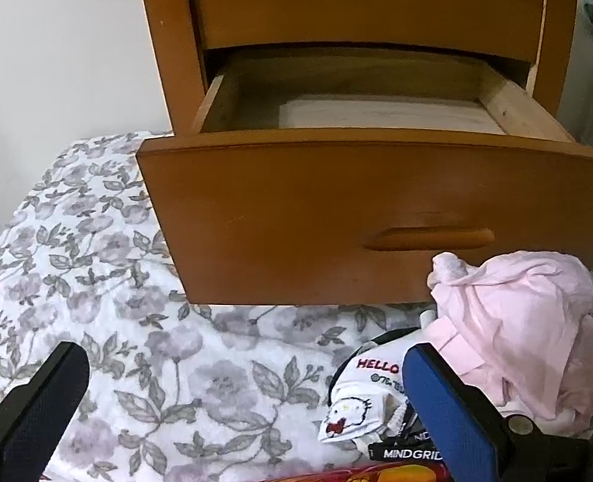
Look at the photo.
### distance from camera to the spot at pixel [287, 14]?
The spot at pixel [287, 14] is at a depth of 31.4 cm.

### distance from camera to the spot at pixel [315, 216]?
The spot at pixel [315, 216] is at a depth of 23.2 cm.

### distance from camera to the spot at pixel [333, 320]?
The spot at pixel [333, 320] is at a depth of 42.1 cm.

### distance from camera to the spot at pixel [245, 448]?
The spot at pixel [245, 448] is at a depth of 31.8 cm.

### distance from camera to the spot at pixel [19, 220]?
The spot at pixel [19, 220] is at a depth of 56.7 cm.

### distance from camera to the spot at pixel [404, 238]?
The spot at pixel [404, 238] is at a depth of 24.6 cm.

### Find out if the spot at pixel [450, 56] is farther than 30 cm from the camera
Yep.

